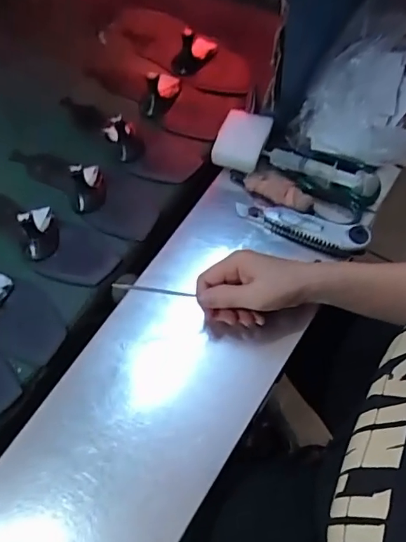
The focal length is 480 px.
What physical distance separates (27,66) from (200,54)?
263mm

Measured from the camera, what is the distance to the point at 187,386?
51.3 cm

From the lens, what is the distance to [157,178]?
661 mm

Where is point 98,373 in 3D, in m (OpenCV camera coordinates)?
(-0.113, 0.112, 0.518)

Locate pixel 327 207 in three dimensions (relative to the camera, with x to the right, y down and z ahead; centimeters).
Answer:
(15.6, -7.8, 59.7)

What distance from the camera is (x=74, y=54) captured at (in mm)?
740

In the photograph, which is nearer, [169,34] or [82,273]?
[82,273]

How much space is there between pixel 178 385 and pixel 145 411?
1.80 inches

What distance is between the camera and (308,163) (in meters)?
0.610

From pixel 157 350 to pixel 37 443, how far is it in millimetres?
153

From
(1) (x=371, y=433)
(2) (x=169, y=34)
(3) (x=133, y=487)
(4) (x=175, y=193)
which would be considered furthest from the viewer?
(2) (x=169, y=34)

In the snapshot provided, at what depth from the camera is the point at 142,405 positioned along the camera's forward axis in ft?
1.634

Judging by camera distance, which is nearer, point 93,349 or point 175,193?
point 93,349

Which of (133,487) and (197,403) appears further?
(197,403)

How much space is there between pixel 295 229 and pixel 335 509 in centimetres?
34.6

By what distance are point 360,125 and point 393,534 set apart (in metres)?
0.473

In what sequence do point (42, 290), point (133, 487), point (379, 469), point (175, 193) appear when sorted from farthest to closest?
point (175, 193) → point (42, 290) → point (133, 487) → point (379, 469)

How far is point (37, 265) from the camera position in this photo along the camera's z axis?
1.989 feet

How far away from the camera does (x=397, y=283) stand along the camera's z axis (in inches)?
18.91

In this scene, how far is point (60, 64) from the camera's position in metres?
0.766

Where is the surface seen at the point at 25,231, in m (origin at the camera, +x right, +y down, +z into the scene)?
(-0.214, -0.046, 0.608)

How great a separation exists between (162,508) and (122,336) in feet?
0.615

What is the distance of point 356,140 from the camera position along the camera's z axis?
0.590m
